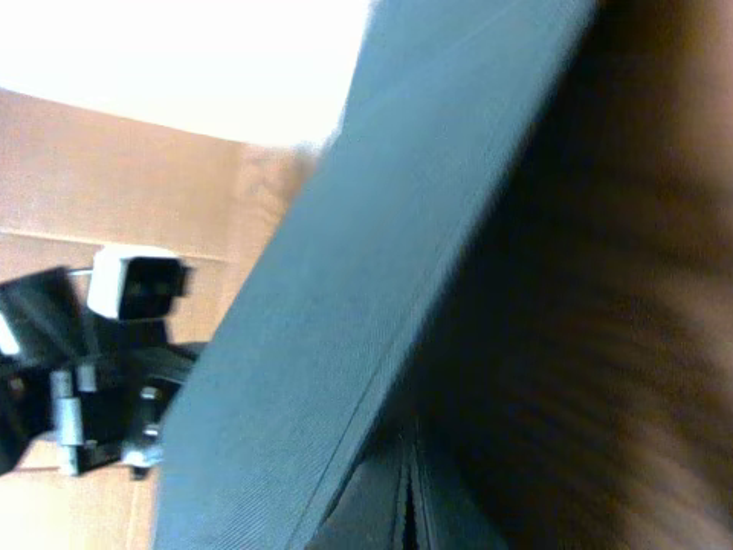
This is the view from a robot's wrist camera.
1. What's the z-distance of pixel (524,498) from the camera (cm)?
12.2 cm
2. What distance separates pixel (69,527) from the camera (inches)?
33.3 in
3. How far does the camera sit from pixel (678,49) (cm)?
9.3 cm
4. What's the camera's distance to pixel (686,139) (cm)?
9.0 cm
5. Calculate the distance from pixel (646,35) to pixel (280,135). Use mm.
467 mm
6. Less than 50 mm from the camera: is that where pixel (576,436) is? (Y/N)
N
